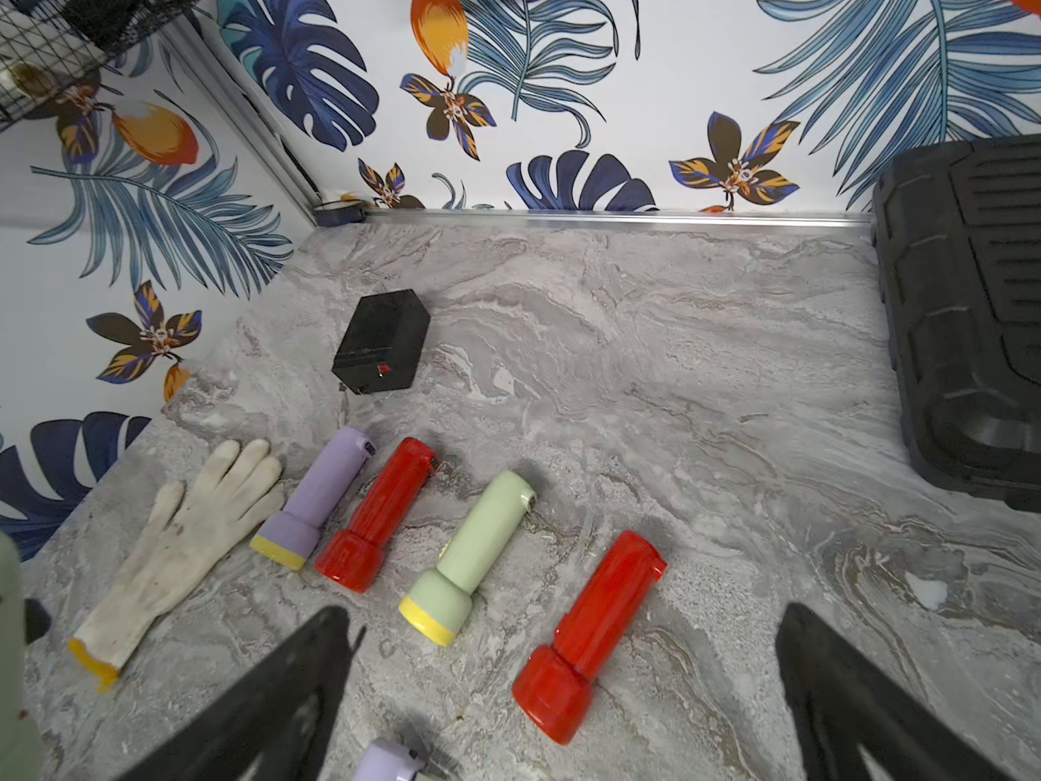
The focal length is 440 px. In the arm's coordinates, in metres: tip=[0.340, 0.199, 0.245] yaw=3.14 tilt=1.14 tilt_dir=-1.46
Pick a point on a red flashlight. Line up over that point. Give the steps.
Red flashlight: at (589, 636)
Where the gripper would land: (652, 708)
Error right in the picture ≈ -0.034 m
Error up in the picture ≈ 0.034 m
Picture right, in the arm's axes = (cos(yaw), sin(yaw)) = (cos(3.14), sin(3.14)) = (-1.000, 0.002)
Picture up, in the arm's axes = (-sin(yaw), cos(yaw)) = (-0.002, -1.000)
Move = error right × picture right + error up × picture up = -0.034 × (-1.000, 0.002) + 0.034 × (-0.002, -1.000) = (0.034, -0.034) m
New position = tip + move = (0.340, 0.199) + (0.034, -0.034) = (0.374, 0.165) m
Distance to move = √(0.034² + (-0.034)²) = 0.048 m
Lined up to begin with (within 0.02 m)? 0.048 ≥ 0.02, so no
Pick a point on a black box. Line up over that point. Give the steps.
Black box: at (382, 340)
Where the gripper would land: (652, 708)
Error right in the picture ≈ -0.242 m
Error up in the picture ≈ 0.295 m
Picture right, in the arm's axes = (cos(yaw), sin(yaw)) = (cos(3.14), sin(3.14)) = (-1.000, 0.002)
Picture up, in the arm's axes = (-sin(yaw), cos(yaw)) = (-0.002, -1.000)
Move = error right × picture right + error up × picture up = -0.242 × (-1.000, 0.002) + 0.295 × (-0.002, -1.000) = (0.241, -0.295) m
New position = tip + move = (0.340, 0.199) + (0.241, -0.295) = (0.581, -0.096) m
Distance to move = √(0.241² + (-0.295)²) = 0.381 m
Lined up to begin with (within 0.02 m)? 0.381 ≥ 0.02, so no
